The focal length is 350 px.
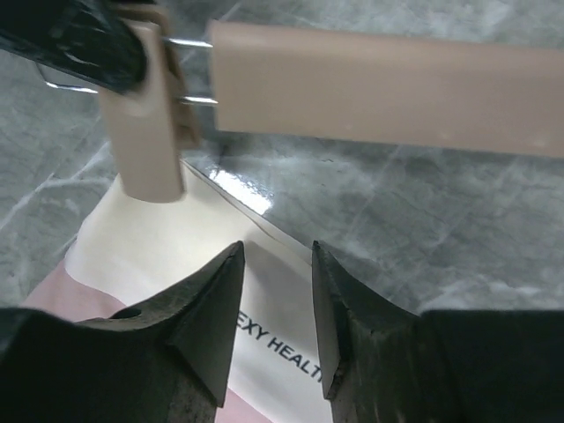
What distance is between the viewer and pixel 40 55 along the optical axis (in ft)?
0.251

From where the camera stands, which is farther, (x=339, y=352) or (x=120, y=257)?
(x=120, y=257)

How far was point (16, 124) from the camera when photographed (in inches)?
6.52

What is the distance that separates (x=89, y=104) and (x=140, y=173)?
7.5 centimetres

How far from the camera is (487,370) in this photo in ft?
0.100

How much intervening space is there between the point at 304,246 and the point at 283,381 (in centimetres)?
6.7

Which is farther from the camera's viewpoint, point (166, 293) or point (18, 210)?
point (18, 210)

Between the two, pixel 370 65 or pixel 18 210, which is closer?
pixel 370 65

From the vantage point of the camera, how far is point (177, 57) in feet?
0.305

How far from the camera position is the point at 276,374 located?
0.164 metres

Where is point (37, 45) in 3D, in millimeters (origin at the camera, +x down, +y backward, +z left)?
(-36, -75, 55)

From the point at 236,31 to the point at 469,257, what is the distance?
0.122m

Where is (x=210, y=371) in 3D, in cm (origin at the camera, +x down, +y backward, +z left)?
(4.4, -9.3, 2.1)

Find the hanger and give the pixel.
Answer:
[387,89]

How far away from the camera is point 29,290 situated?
0.186m

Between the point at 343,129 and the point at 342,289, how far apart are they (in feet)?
0.150

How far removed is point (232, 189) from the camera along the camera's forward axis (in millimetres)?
153

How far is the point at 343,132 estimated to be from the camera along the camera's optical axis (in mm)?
102
